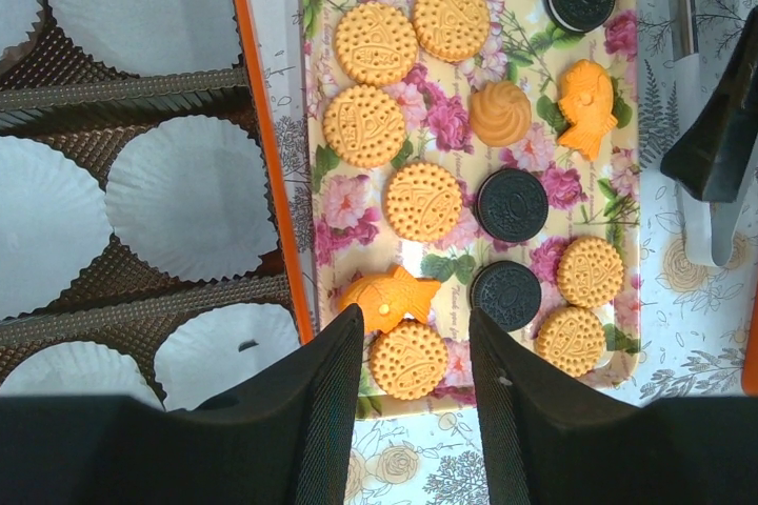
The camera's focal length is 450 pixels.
Operator: Where should a text box go to avoid covering the black cookie at (x=504, y=289), left or right?
Robot: left
Operator: Starting from the centre of the picture, which direction leads toward the black cookie at (x=504, y=289), right or left?
Robot: right
